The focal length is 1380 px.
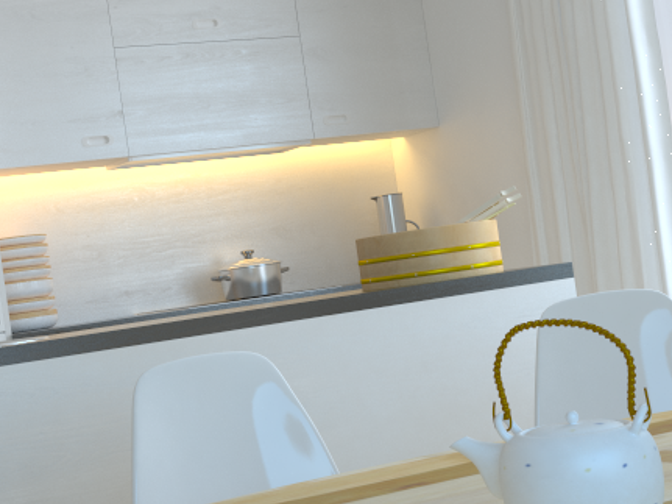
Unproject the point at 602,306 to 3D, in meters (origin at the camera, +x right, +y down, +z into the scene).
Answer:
(0.50, 0.10, 2.67)

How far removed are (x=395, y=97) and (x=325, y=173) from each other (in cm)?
49

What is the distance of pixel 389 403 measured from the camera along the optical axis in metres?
3.31

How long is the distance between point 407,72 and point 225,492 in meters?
3.73

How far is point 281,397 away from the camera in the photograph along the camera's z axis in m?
2.37

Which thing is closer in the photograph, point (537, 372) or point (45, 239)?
point (537, 372)

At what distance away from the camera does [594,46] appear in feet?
16.0

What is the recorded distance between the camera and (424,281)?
3.54 metres

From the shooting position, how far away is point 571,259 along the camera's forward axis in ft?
16.7

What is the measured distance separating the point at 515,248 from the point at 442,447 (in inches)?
88.1

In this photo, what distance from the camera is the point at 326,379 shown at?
3.24 metres

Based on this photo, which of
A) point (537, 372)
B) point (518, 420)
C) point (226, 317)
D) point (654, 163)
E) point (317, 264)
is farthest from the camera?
point (317, 264)

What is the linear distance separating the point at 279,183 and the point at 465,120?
2.71 ft

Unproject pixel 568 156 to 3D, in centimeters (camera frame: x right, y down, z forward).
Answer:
(83, -34, 506)

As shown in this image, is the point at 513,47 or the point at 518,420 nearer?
the point at 518,420

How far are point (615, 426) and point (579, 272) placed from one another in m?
3.82

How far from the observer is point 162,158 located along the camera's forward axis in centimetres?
527

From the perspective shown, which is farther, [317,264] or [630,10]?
[317,264]

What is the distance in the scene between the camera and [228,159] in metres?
5.81

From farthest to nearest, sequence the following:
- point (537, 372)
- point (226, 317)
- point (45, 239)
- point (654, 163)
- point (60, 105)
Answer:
1. point (45, 239)
2. point (60, 105)
3. point (654, 163)
4. point (226, 317)
5. point (537, 372)

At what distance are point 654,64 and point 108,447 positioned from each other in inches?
100

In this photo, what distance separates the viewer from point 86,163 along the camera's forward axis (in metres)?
5.17

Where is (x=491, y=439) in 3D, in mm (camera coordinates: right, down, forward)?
(381, 462, 3448)
